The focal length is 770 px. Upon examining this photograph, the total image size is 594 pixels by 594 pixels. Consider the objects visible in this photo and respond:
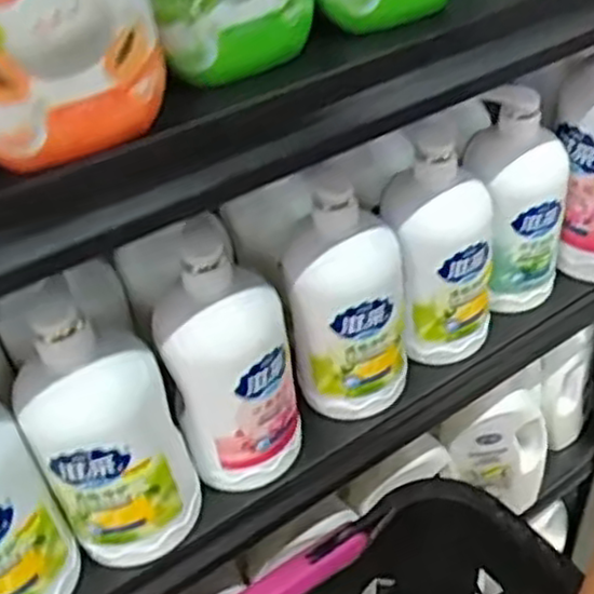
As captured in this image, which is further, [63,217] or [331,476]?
[331,476]

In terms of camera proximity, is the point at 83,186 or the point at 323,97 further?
the point at 323,97

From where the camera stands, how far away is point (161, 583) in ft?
1.997

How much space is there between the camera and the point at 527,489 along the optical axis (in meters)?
0.943

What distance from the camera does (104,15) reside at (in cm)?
34.4

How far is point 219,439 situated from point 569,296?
1.248 ft

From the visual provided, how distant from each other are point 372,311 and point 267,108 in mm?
224

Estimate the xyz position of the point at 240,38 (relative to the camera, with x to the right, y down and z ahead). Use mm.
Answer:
(-31, -142, 417)

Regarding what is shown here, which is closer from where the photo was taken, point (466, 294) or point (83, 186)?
point (83, 186)

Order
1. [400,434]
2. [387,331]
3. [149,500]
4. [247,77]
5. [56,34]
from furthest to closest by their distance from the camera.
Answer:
[400,434], [387,331], [149,500], [247,77], [56,34]

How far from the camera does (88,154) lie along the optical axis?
37.8 centimetres

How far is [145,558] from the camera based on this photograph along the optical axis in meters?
0.590

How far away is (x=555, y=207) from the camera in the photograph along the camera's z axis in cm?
66.6

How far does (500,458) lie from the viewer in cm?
87.9

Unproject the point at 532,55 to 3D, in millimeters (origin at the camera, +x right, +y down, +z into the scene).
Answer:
(163, -167, 513)

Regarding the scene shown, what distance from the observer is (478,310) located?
682 mm

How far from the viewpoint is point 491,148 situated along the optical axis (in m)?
0.653

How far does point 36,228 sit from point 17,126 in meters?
0.054

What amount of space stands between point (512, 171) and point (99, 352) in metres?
0.371

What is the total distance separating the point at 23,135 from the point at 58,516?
12.41 inches

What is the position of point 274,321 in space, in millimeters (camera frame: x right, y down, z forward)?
(-15, 17, 562)

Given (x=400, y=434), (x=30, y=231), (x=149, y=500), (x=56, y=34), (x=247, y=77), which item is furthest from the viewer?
(x=400, y=434)

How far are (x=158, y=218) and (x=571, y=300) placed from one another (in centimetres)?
48.5
